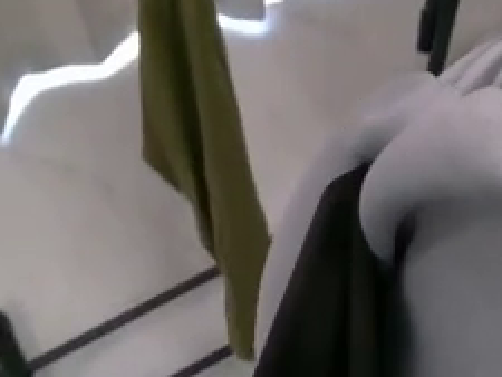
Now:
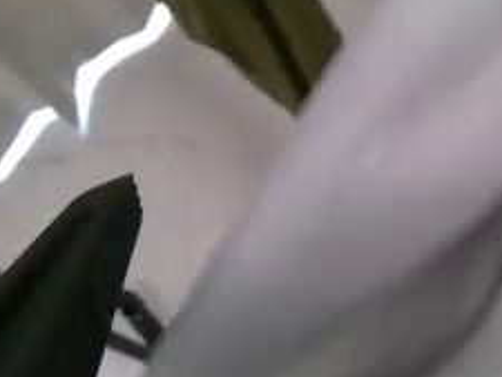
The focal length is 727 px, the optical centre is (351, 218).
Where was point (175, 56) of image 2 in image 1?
[120, 99]
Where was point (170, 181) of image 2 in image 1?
[76, 217]
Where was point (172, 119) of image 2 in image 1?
[98, 157]
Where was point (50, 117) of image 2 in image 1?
out of view
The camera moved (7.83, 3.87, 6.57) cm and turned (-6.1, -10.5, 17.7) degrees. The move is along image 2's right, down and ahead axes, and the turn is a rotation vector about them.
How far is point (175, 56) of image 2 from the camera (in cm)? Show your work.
In image 1: (120, 99)
Lens distortion: small
Corrected for the turn = (120, 99) rotated by (6.1, 10.5, -17.7) degrees = (220, 81)
Disparity in x = 220 − 175 = 45 px
Pixels from centre = 220 − 351 = -131 px
Depth = (focal length × move right − pixels from centre × move ahead) / disparity = (727 × 7.83 − (-131) × 6.57) / 45 = (5692.41 − (-860.67)) / 45 = 6553.08 / 45 = 145.6 cm
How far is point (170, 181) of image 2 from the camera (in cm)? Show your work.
In image 1: (76, 217)
Lens distortion: small
Corrected for the turn = (76, 217) rotated by (6.1, 10.5, -17.7) degrees = (218, 202)
Disparity in x = 218 − 170 = 48 px
Pixels from centre = 218 − 351 = -133 px
Depth = (focal length × move right − pixels from centre × move ahead) / disparity = (727 × 7.83 − (-133) × 6.57) / 48 = (5692.41 − (-873.81)) / 48 = 6566.22 / 48 = 136.8 cm
